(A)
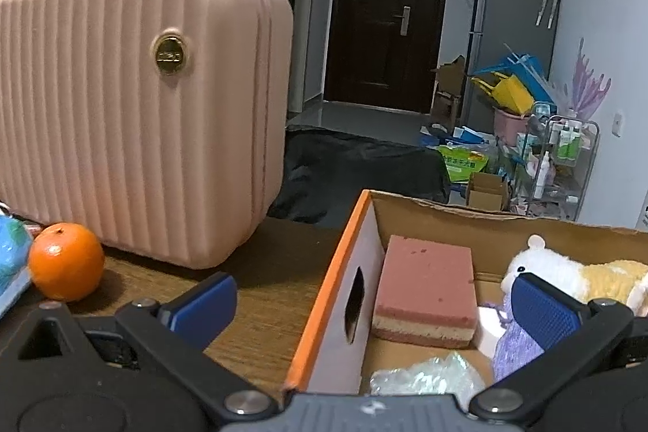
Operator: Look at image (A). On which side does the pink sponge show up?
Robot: Right.
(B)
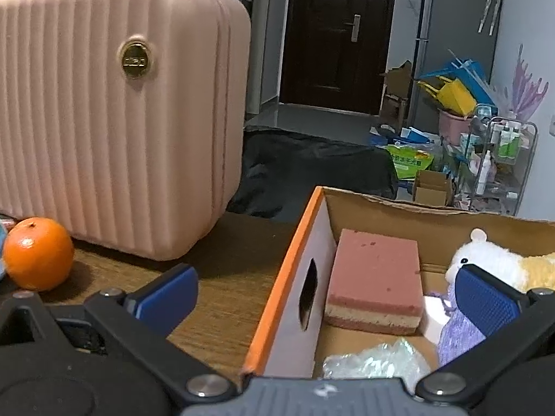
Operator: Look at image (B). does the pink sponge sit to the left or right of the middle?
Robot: Right.
